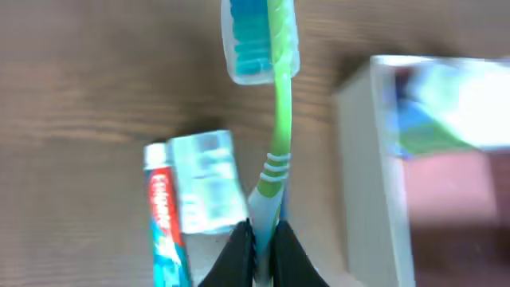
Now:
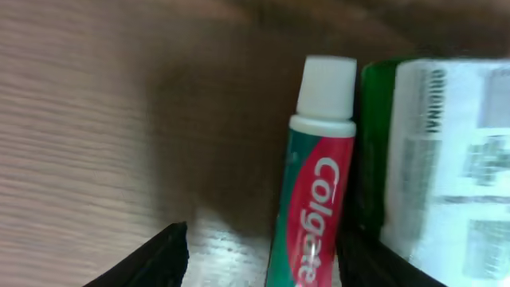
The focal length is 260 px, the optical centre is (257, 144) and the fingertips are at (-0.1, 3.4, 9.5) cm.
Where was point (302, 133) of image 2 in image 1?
[147, 170]
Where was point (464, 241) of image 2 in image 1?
[206, 191]
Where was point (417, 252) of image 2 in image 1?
[191, 198]
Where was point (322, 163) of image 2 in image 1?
[157, 176]
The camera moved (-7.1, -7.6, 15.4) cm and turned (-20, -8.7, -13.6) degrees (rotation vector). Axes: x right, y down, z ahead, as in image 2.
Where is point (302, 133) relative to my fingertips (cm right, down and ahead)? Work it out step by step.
Match in image 1: (147, 170)
Lens distortion: small
With the camera's turn undone = (147, 170) rotated by (20, 8.7, 13.6) degrees = (195, 57)
Shift in x = 195 - 302 = -107 px
Pixels from centre = 195 - 257 = -62 px
Depth = (focal length × move right - pixels from centre × move ahead) / shift = (260 × (-7.1) - (-62) × 15.4) / (-107) = (-1846 - (-954.8)) / (-107) = -891.2 / (-107) = 8.3 cm
Right of the camera = (x - centre x) × depth / focal length = (302 - 257) × 8.3 / 260 = 1.4 cm
Down from the camera = (y - centre y) × depth / focal length = (133 - 144) × 8.3 / 260 = -0.4 cm
From the fingertips = (right, down, depth) - fingertips = (1.4, -0.4, 8.3) - (-0.1, 3.4, 9.5) = (1.5, -3.8, -1.2) cm
Would the fingertips close on that exact spot? no
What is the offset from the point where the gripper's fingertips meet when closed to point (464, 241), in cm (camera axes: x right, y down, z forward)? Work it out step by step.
Match in image 1: (206, 191)
Lens distortion: small
With the camera's turn undone = (206, 191) rotated by (20, 8.7, 13.6) degrees = (247, 91)
Shift in x = 247 - 464 = -217 px
Pixels from centre = 247 - 257 = -10 px
Depth = (focal length × move right - pixels from centre × move ahead) / shift = (260 × (-7.1) - (-10) × 15.4) / (-217) = (-1846 - (-154)) / (-217) = -1692 / (-217) = 7.8 cm
Right of the camera = (x - centre x) × depth / focal length = (464 - 257) × 7.8 / 260 = 6.2 cm
Down from the camera = (y - centre y) × depth / focal length = (241 - 144) × 7.8 / 260 = 2.9 cm
From the fingertips = (right, down, depth) - fingertips = (6.2, 2.9, 7.8) - (-0.1, 3.4, 9.5) = (6.3, -0.5, -1.7) cm
Would the fingertips close on that exact spot? no
